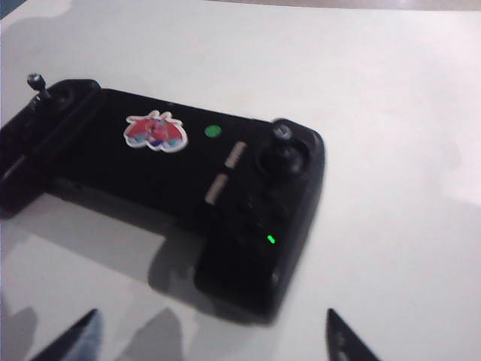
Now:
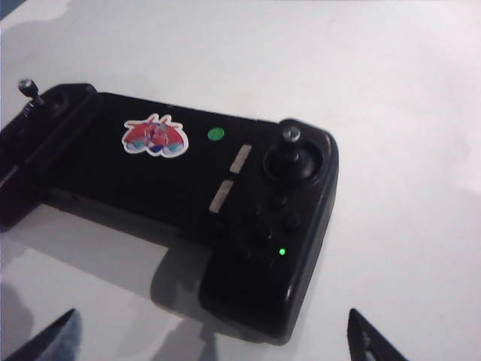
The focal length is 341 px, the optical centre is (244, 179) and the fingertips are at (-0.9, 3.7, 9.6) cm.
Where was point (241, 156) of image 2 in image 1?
[235, 151]
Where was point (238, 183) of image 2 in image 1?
[232, 177]
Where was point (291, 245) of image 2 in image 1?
[279, 233]
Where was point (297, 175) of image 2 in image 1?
[287, 170]
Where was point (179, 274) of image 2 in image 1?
[175, 260]
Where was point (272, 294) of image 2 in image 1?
[260, 277]
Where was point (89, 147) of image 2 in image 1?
[93, 140]
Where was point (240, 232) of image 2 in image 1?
[233, 221]
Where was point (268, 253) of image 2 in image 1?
[258, 240]
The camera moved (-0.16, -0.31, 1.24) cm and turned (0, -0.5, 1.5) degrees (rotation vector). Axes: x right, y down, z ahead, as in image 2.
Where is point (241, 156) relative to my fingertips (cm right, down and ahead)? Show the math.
In image 1: (235, 151)
Lens distortion: small
With the camera's turn undone = (235, 151) rotated by (0, 0.5, -1.5) degrees = (237, 151)
Parallax in y = 151 - 156 = -5 px, too small to triangulate
Depth ≈ 18.2 cm
Right of the camera = (x - centre x) × depth / focal length = (241 - 244) × 18.2 / 341 = -0.2 cm
Down from the camera = (y - centre y) × depth / focal length = (156 - 179) × 18.2 / 341 = -1.2 cm
Offset = (right, down, depth) - fingertips = (-0.2, -1.2, 18.2) - (-0.9, 3.7, 9.6) = (0.7, -4.9, 8.6) cm
Between the fingers? no
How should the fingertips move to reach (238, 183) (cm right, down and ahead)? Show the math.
In image 1: (232, 177)
Lens distortion: small
With the camera's turn undone = (232, 177) rotated by (0, 0.5, -1.5) degrees = (235, 177)
Parallax in y = 177 - 183 = -6 px, too small to triangulate
Depth ≈ 16.7 cm
Right of the camera = (x - centre x) × depth / focal length = (238 - 244) × 16.7 / 341 = -0.3 cm
Down from the camera = (y - centre y) × depth / focal length = (183 - 179) × 16.7 / 341 = 0.2 cm
Offset = (right, down, depth) - fingertips = (-0.3, 0.2, 16.7) - (-0.9, 3.7, 9.6) = (0.6, -3.5, 7.1) cm
Between the fingers? no
